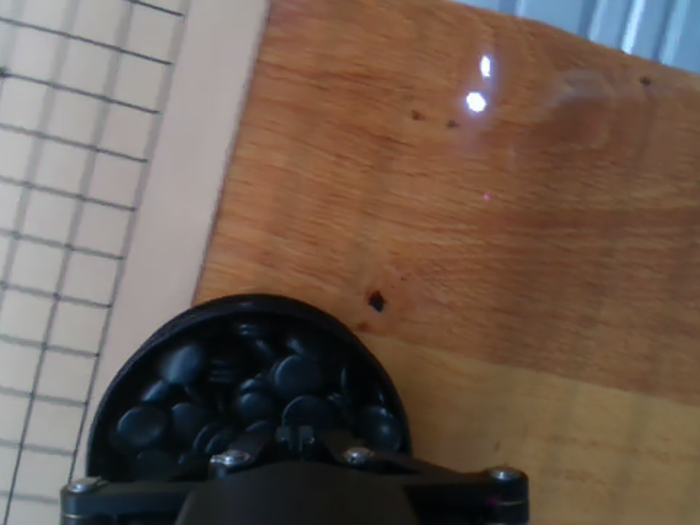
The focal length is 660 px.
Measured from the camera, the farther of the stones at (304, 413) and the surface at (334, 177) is the surface at (334, 177).
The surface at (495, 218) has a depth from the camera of 12.7 inches.
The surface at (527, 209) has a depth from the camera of 12.9 inches.
